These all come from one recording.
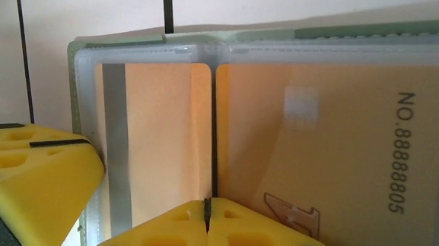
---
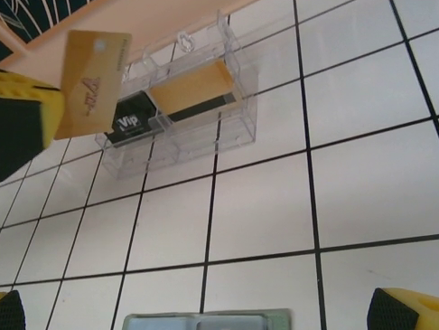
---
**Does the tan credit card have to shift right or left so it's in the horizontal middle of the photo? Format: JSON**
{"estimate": "right"}

